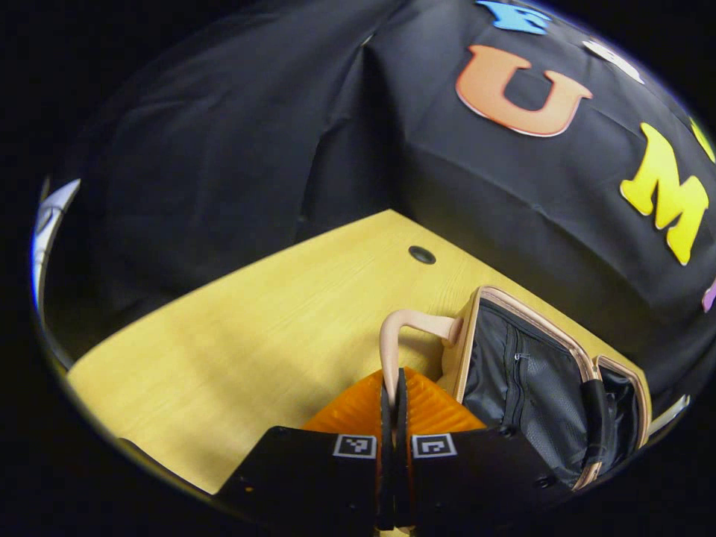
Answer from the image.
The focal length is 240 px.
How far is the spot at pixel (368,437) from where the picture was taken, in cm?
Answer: 6.4 centimetres.
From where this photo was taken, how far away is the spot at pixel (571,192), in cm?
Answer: 28.5 centimetres.
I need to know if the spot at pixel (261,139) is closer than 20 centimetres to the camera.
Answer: No.
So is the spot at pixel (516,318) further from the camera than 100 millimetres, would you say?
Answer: Yes.
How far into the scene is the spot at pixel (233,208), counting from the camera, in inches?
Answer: 16.3 inches.
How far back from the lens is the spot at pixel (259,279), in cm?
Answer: 19.3 centimetres.
